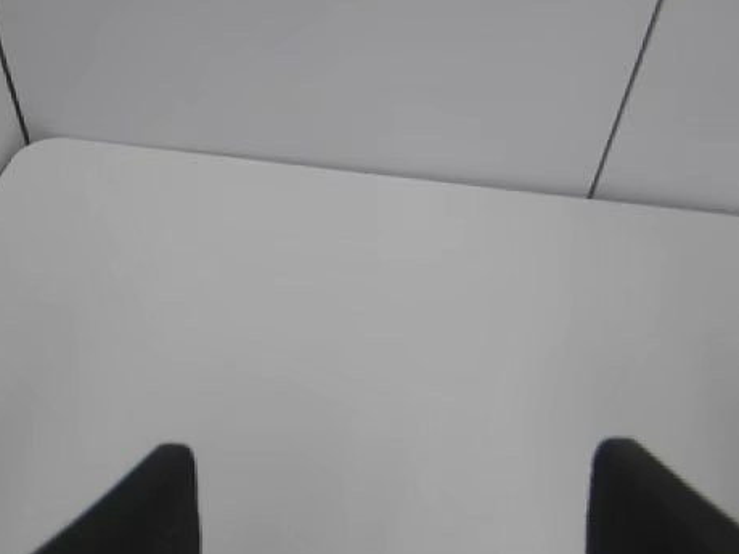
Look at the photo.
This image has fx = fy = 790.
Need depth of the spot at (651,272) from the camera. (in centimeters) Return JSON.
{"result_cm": 49.9}

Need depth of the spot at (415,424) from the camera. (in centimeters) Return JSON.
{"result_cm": 41.0}

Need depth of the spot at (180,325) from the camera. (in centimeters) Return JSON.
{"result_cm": 44.5}

